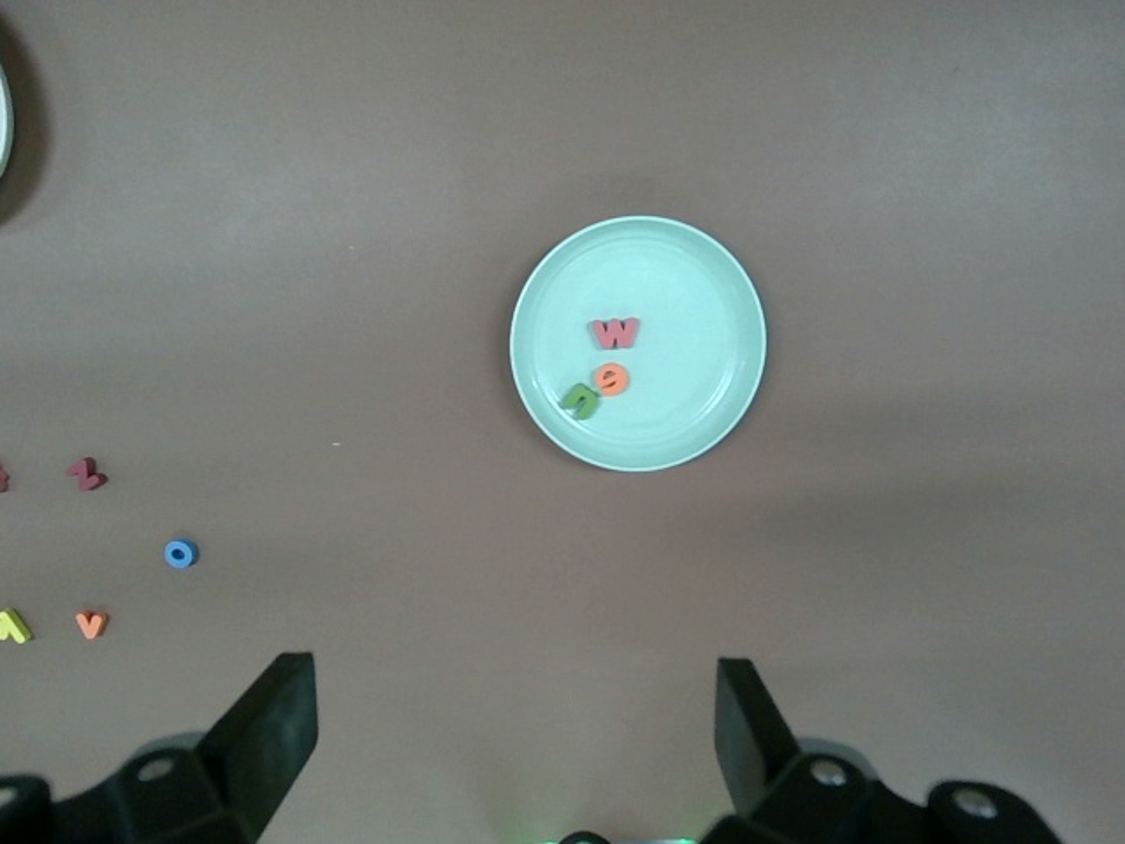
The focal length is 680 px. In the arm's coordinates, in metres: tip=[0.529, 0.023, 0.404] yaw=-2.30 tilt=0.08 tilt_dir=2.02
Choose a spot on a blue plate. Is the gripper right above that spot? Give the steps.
Blue plate: pixel (693, 361)
Where the gripper would land: (564, 404)
Gap right in the picture ≈ 0.105 m
Gap up in the picture ≈ 0.034 m
Picture right, in the arm's axes = (cos(yaw), sin(yaw)) = (cos(-2.30), sin(-2.30)) = (-0.666, -0.746)
Picture up, in the arm's axes = (-sin(yaw), cos(yaw)) = (0.746, -0.666)
Move = gap right × picture right + gap up × picture up = 0.105 × (-0.666, -0.746) + 0.034 × (0.746, -0.666) = (-0.045, -0.101) m
Goal = tip + move = (0.529, 0.023) + (-0.045, -0.101) = (0.484, -0.078) m
Length of the move = √((-0.045)² + (-0.101)²) = 0.111 m
Lined up (within 0.02 m)? 0.111 ≥ 0.02, so no
